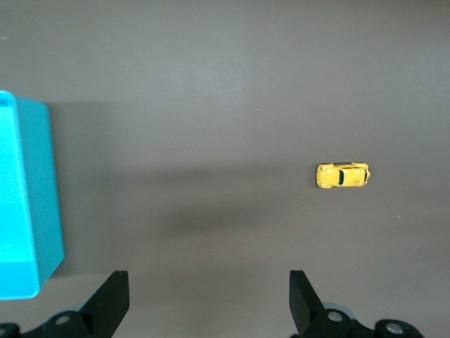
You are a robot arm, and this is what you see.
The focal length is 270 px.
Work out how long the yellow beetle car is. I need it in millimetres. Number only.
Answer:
102
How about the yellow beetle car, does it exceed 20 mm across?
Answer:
yes
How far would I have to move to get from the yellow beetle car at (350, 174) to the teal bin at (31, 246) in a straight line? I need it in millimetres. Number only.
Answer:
544
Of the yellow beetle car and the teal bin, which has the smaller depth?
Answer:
teal bin
